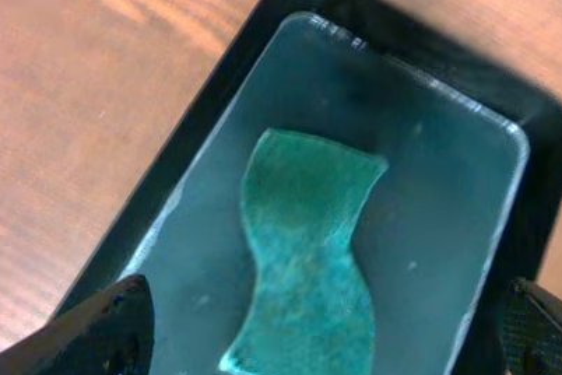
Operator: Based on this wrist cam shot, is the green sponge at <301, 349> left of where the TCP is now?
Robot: Yes
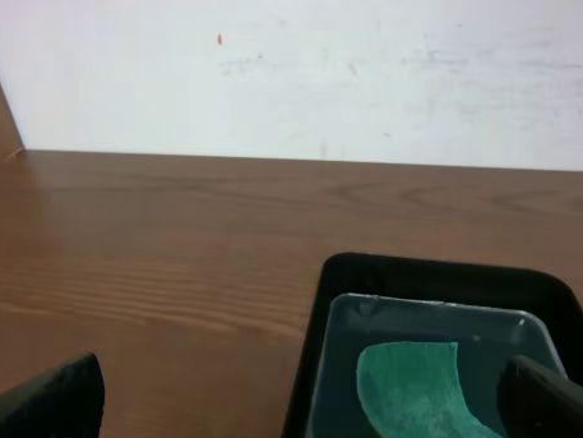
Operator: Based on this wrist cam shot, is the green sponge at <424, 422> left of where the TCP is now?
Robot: No
